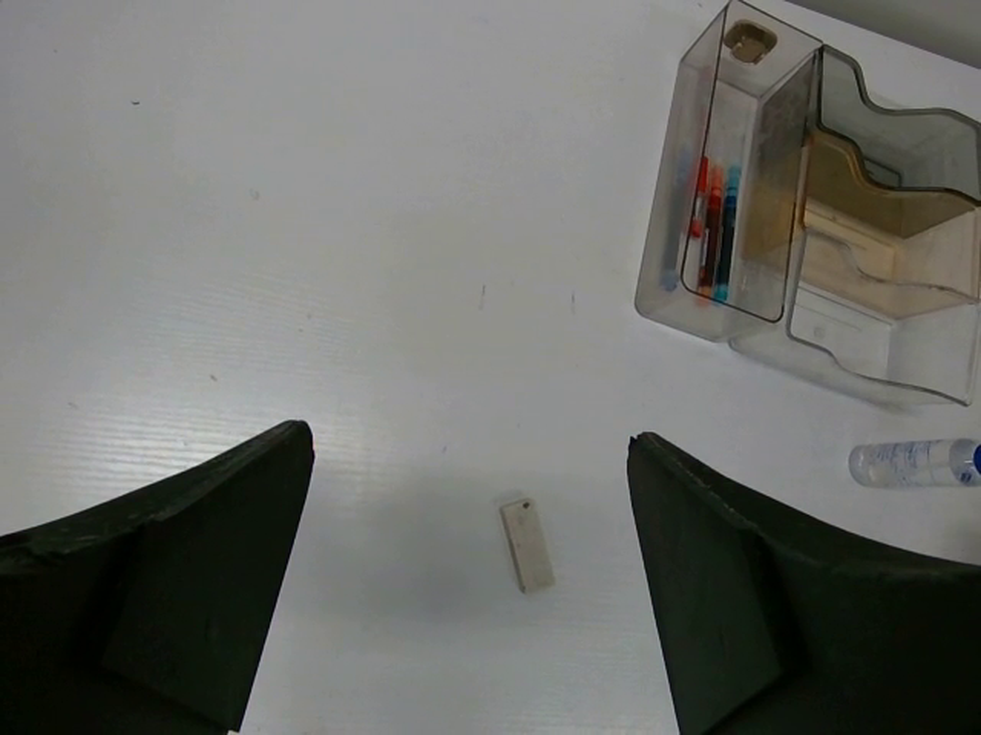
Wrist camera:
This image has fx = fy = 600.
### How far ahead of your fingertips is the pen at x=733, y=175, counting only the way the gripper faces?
33.5 cm

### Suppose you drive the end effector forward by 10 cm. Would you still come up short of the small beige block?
no

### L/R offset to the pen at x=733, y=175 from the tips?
19.2 cm right

